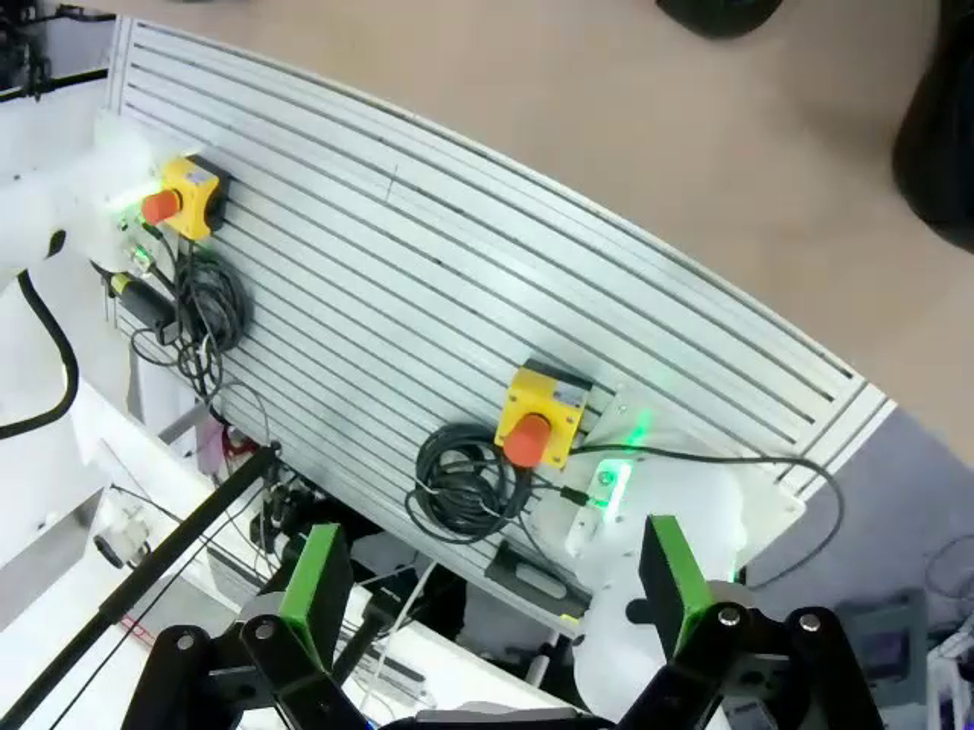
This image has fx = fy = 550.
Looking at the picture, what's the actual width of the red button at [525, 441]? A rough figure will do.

about 34 millimetres

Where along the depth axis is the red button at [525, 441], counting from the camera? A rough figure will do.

about 501 millimetres

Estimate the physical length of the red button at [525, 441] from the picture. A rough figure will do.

about 49 millimetres

